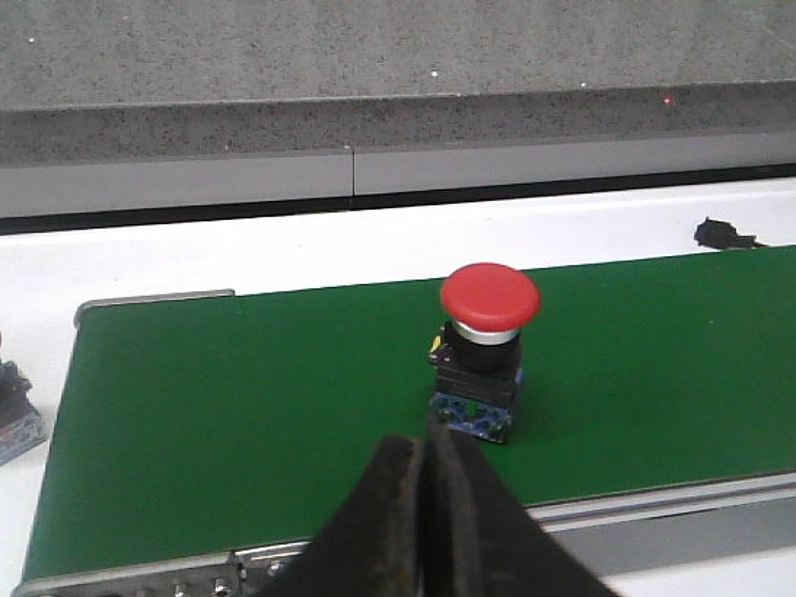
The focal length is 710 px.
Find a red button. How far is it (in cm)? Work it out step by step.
Position in the image: (490, 297)
Edge pixels: (442, 297), (540, 297)
Apparent size = 540 - 442 = 98 px
Actual size: about 3.8 cm
Distance = focal length * actual size / apparent size = 710 * 3.8 / 98 = 27.5 cm
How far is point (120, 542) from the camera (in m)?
0.275
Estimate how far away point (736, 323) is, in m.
0.379
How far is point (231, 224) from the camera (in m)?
0.539
